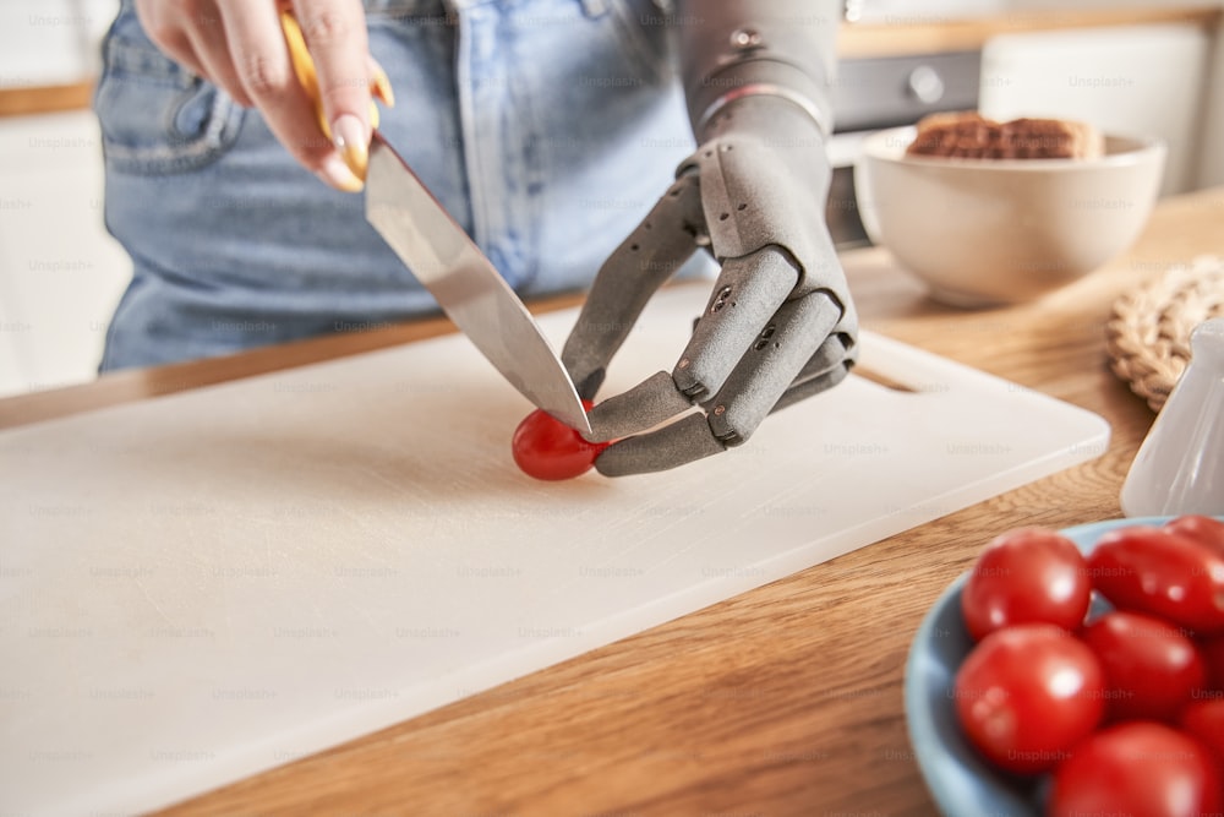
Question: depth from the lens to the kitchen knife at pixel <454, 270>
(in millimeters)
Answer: 530

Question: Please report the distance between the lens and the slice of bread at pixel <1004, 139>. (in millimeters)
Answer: 653

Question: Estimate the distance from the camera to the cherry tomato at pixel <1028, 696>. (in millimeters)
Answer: 342

